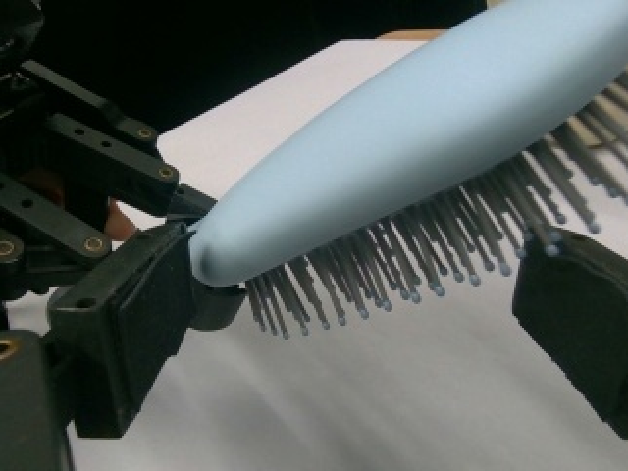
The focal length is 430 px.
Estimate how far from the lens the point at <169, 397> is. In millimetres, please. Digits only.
191

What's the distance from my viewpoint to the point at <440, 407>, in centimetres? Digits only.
15.3

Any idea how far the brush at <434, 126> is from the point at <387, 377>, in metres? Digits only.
0.118

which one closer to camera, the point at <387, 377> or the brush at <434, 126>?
brush at <434, 126>

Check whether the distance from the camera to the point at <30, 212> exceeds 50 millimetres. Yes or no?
yes

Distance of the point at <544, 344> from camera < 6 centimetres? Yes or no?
no

